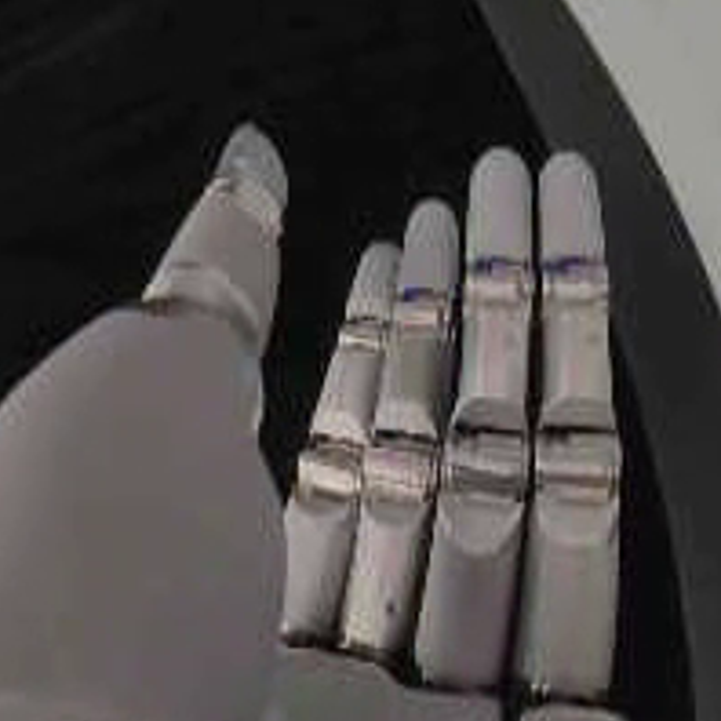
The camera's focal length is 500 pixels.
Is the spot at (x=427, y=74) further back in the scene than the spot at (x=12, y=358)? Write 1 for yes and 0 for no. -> 1
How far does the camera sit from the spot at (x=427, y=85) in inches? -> 31.6 inches
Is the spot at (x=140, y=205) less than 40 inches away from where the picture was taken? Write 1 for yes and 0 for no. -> 1
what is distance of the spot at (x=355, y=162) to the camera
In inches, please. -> 30.0 inches
